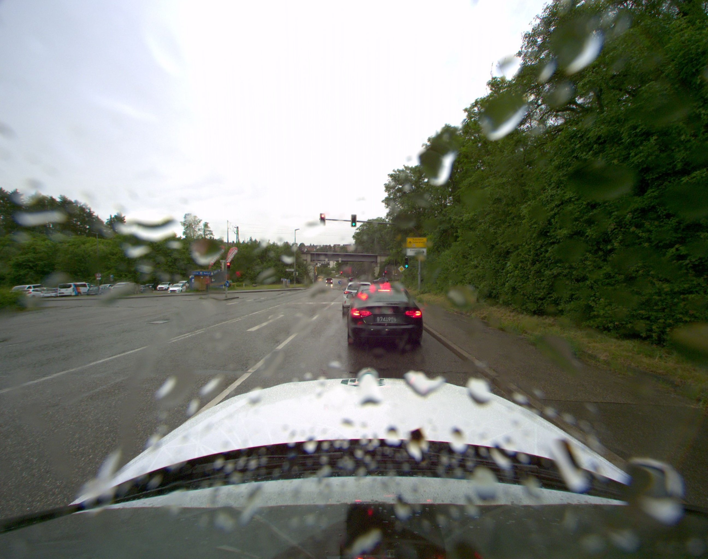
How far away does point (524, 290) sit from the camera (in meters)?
8.22

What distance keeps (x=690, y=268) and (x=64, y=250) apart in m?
87.7

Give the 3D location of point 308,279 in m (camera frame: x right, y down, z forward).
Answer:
(-12.69, 0.28, 66.75)

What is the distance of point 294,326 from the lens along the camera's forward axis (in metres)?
8.71

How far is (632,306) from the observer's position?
4947 millimetres

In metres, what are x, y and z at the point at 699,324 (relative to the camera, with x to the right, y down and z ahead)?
(5.23, 0.71, 4.07)

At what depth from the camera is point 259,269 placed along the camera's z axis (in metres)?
60.0

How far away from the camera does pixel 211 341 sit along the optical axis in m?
6.68

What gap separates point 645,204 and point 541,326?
3.50m

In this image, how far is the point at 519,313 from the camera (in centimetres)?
868

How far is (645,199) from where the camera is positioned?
15.5 feet

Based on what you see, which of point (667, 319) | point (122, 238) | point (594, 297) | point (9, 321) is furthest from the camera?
point (122, 238)

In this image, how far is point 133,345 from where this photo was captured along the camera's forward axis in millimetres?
6345

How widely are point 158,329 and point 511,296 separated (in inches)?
462

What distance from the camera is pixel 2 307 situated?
1634cm

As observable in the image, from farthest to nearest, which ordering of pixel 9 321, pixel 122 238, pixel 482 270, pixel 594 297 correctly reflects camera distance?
pixel 122 238 → pixel 9 321 → pixel 482 270 → pixel 594 297

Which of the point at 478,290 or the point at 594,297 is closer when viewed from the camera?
the point at 594,297

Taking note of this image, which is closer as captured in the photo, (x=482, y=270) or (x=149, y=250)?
(x=482, y=270)

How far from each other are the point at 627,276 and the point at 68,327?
1683 centimetres

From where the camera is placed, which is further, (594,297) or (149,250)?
(149,250)

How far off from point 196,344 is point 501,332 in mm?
7988

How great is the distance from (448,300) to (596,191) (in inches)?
363

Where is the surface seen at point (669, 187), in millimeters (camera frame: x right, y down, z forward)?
(5244, -1502, 4472)
